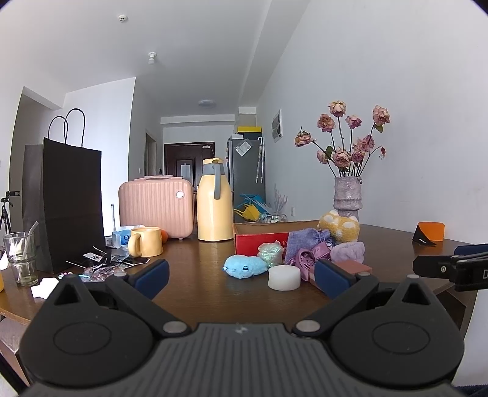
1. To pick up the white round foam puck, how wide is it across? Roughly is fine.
Around 0.06 meters.
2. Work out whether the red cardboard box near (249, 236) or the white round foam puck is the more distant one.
The red cardboard box.
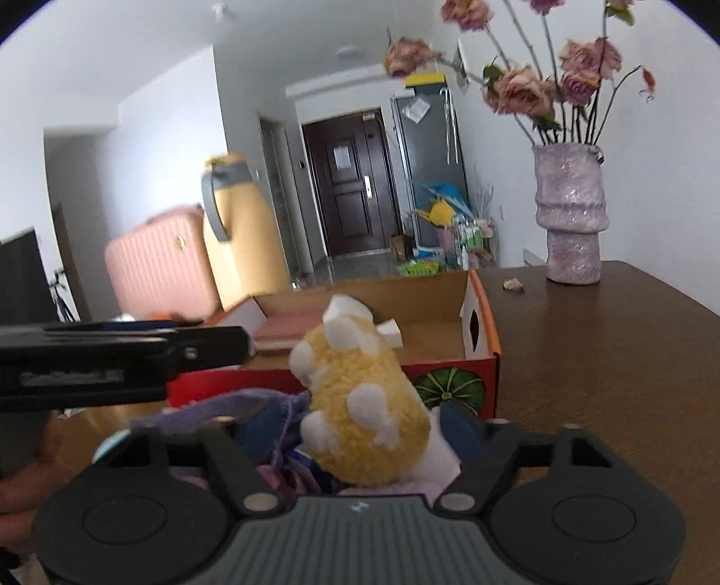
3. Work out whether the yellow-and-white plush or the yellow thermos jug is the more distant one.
The yellow thermos jug.
